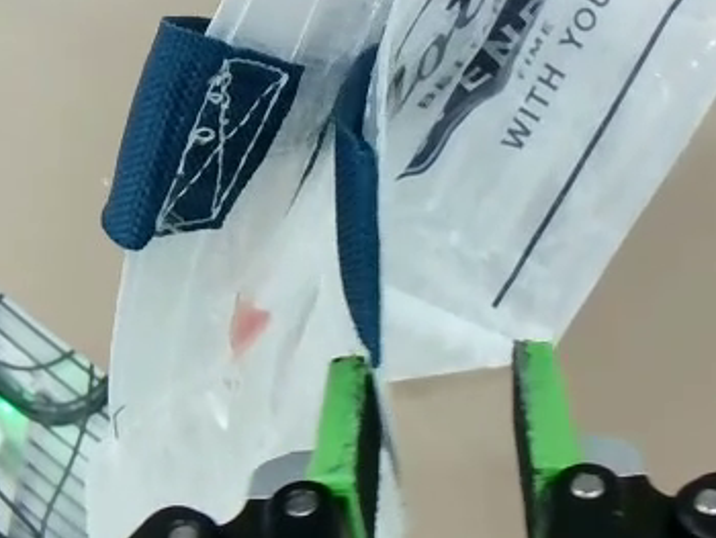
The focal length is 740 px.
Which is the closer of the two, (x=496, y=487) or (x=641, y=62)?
(x=641, y=62)

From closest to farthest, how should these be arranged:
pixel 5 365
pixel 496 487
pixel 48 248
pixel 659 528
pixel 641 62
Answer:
pixel 659 528
pixel 641 62
pixel 496 487
pixel 48 248
pixel 5 365

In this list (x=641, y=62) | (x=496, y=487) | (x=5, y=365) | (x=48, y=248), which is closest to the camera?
(x=641, y=62)

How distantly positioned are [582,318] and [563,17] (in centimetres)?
14.3

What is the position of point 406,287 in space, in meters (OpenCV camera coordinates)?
(0.023, 0.009, 0.364)

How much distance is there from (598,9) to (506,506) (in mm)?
254

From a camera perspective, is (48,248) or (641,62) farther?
(48,248)

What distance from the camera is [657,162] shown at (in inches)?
12.59

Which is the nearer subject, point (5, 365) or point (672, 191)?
point (672, 191)

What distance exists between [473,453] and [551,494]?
28.0 centimetres

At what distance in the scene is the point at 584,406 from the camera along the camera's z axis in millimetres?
349

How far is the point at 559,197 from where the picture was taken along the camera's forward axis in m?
0.337

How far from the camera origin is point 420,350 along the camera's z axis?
1.203 feet

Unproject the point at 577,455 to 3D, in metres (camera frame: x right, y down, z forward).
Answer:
(0.034, 0.030, 0.111)

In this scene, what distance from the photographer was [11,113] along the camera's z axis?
0.451 metres

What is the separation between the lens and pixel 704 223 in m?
0.316

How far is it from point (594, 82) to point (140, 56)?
0.837 ft

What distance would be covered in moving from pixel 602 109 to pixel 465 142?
0.067m

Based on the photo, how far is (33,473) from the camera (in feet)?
2.284

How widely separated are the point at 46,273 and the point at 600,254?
34.2cm

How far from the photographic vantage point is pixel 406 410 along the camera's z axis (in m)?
0.382

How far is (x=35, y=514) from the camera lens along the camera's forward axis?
0.702 meters

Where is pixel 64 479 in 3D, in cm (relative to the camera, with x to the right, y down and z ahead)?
(-29.4, 21.1, 68.2)
